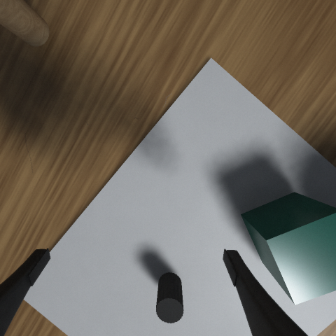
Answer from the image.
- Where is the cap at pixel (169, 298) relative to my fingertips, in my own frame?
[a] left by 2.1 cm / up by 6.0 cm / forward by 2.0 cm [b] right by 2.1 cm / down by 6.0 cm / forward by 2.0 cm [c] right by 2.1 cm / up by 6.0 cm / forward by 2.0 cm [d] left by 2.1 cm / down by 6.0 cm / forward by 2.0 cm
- [b] right by 2.1 cm / down by 6.0 cm / forward by 2.0 cm
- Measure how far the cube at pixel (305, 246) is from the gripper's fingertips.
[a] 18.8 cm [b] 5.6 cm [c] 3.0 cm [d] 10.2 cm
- [d] 10.2 cm
